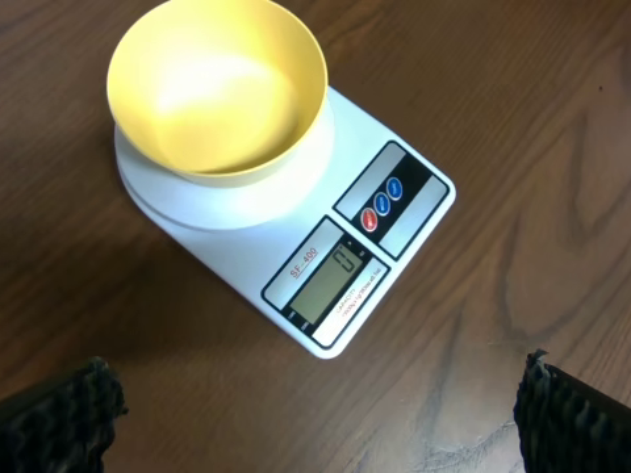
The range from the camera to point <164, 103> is 27.2 cm.
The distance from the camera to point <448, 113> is 33.3 cm.
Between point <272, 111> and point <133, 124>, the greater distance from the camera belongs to point <272, 111>.
